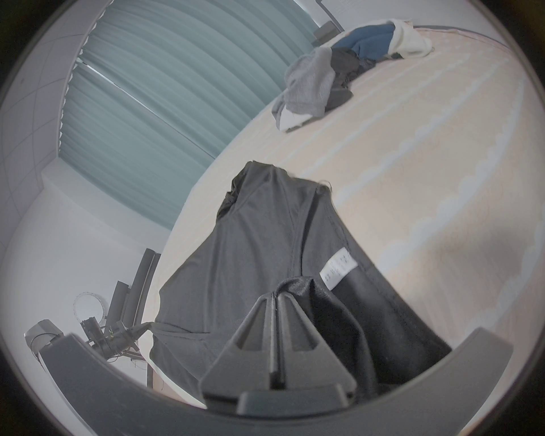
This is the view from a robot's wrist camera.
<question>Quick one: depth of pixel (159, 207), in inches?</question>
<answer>73.6 in</answer>
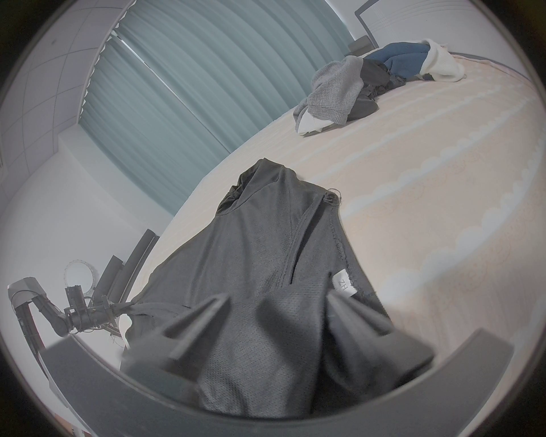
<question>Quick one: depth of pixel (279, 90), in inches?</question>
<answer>43.2 in</answer>
